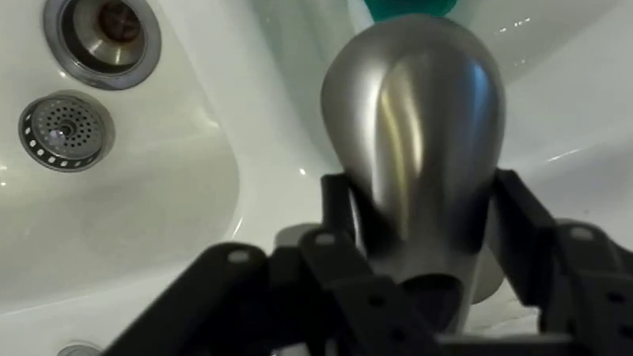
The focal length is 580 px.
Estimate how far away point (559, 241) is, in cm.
12.3
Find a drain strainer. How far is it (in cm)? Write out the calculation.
Pixel: (62, 123)
Edges: (20, 132), (107, 132)
Size in pixels = 107 − 20 = 87 px
Physical size ≈ 8.3 cm
Depth = focal length × physical size / size in pixels = 580 × 8.3 / 87 = 55.3 cm
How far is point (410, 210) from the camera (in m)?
0.15
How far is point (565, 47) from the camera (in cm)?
48.3
